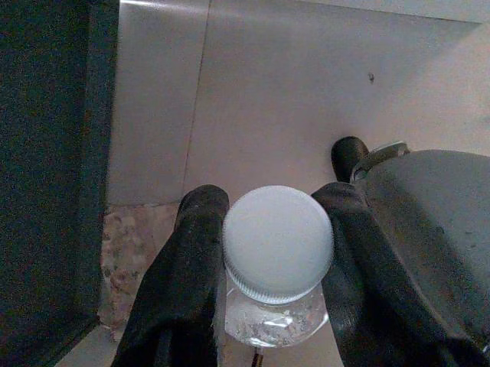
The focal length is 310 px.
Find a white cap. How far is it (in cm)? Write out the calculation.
Position in the image: (278, 237)
Edges: (278, 186), (278, 303)
Size in pixels = 303 − 186 = 117 px
True size ≈ 2.9 cm
Distance = focal length × true size ÷ size in pixels = 310 × 2.9 ÷ 117 = 7.7 cm
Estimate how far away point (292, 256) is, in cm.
7.5
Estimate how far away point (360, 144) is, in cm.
61.0
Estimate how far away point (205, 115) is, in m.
0.684
